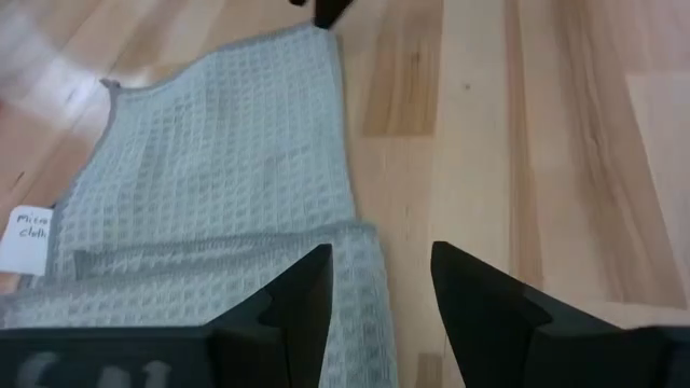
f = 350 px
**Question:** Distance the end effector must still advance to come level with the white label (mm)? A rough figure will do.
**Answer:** 77 mm

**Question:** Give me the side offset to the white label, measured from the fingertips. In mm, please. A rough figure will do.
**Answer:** Left: 187 mm

